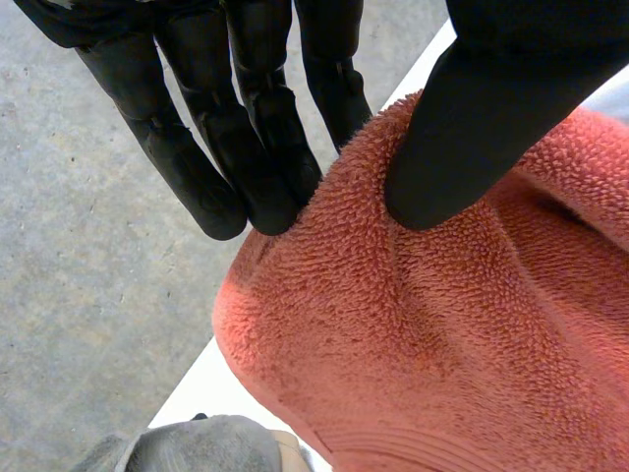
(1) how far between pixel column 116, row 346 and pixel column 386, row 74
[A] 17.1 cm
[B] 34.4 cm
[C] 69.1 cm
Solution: [C]
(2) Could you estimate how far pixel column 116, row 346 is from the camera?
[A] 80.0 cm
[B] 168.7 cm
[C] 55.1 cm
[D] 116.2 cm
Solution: [C]
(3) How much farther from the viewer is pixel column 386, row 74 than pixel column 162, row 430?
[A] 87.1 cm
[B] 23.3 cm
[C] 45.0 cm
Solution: [C]
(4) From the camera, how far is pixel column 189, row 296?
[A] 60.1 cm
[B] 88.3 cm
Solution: [A]
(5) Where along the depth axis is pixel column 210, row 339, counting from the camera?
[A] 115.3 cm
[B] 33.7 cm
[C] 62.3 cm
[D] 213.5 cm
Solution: [C]
